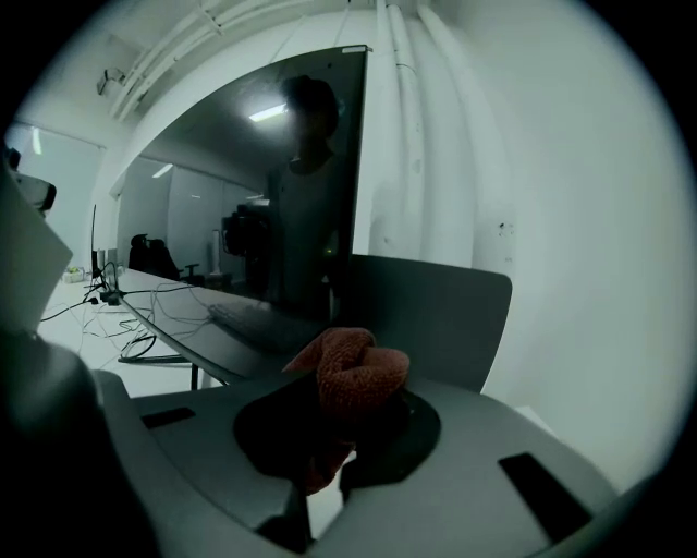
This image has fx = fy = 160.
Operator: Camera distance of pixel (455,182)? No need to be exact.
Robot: 276 millimetres
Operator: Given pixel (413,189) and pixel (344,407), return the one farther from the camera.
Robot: pixel (413,189)
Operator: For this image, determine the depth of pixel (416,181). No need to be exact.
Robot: 278 millimetres
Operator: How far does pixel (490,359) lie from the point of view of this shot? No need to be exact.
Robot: 178 millimetres
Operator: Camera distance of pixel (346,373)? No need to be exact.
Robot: 73 millimetres
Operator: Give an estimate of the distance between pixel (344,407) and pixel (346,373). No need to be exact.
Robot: 16 millimetres
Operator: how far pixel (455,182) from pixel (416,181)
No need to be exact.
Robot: 92 millimetres
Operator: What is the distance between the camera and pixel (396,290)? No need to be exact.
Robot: 193 millimetres
